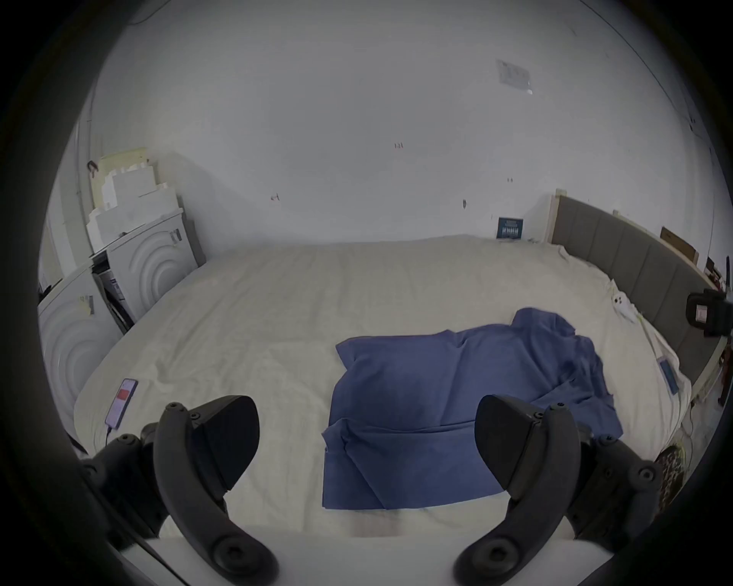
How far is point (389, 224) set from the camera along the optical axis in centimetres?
105.1

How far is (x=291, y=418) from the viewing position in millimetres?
312

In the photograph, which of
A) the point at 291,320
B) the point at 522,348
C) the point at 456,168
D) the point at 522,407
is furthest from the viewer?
the point at 456,168

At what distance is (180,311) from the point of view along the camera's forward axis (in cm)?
57.7

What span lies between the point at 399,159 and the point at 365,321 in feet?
2.617

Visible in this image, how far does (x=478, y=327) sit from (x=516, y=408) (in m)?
0.455

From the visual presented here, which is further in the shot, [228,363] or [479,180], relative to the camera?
[479,180]

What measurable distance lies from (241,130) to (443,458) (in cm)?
141.0

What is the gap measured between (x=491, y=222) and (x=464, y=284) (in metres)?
0.648

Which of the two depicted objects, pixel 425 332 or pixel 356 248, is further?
pixel 356 248

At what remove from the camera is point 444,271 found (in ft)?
2.353

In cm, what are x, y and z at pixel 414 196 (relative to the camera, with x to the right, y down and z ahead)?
(22.9, -47.5, 97.4)

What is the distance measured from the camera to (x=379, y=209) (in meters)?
1.013

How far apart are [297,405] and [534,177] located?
1.443 meters

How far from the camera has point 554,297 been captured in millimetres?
531

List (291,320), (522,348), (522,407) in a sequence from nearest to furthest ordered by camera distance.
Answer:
(522,407) < (522,348) < (291,320)

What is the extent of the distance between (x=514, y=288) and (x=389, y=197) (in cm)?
69.9

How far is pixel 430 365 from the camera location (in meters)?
0.393

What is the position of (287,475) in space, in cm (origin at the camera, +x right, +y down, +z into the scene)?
(-11.7, 26.6, 22.9)

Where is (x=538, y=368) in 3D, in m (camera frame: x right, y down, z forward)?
(0.357, 0.156, 0.340)

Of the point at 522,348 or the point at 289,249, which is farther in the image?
the point at 289,249

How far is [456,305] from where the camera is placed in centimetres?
54.9

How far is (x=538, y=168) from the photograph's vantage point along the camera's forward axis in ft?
2.688
